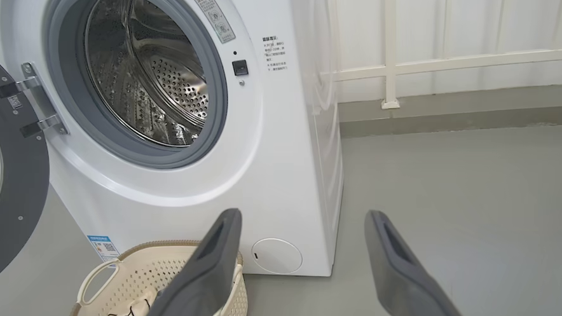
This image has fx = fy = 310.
Question: The surface at <290, 100> vs the surface at <18, 234>, which is nearer the lens?
Options: the surface at <18, 234> | the surface at <290, 100>
Answer: the surface at <290, 100>

Question: nearer the camera? the surface at <413, 163> or the surface at <126, 100>
Options: the surface at <413, 163> | the surface at <126, 100>
Answer: the surface at <126, 100>

Question: I'm trying to figure out how much farther back the surface at <468, 84> is than the surface at <304, 244>. Any idea?
Options: 105.1 cm | 64.7 cm
Answer: 64.7 cm

Question: The surface at <290, 100> from the surface at <304, 244>, distance?
Options: 28.5 cm | 14.8 cm
Answer: 28.5 cm

Question: Give me the range from the camera to the surface at <167, 141>.
Options: 37.7 cm | 112.7 cm | 65.2 cm
Answer: 65.2 cm

